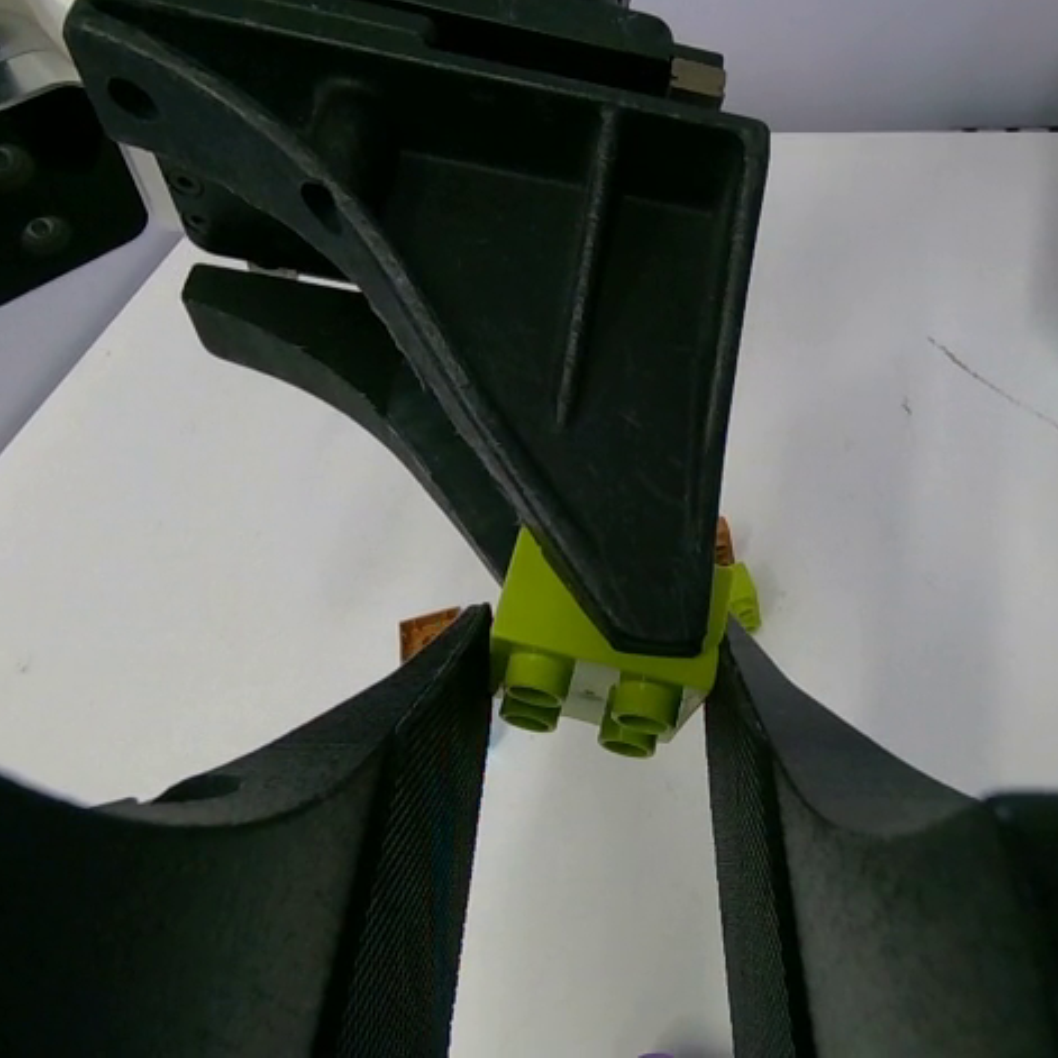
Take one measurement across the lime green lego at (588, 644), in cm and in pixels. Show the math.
Actual size ≈ 3.2 cm
Edge pixels: (492, 627), (715, 668)
Size in the image = √((715 - 492)² + (668 - 627)²) = 227 px
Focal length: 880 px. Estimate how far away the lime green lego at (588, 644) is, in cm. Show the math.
Distance = focal length × actual size / size in the image = 880 × 3.2 / 227 = 12.4 cm
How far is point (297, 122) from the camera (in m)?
0.128
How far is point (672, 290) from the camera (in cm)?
13.4
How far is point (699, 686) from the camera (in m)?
0.123
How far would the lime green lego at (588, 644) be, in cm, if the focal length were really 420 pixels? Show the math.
Distance = focal length × actual size / size in the image = 420 × 3.2 / 227 = 5.9 cm
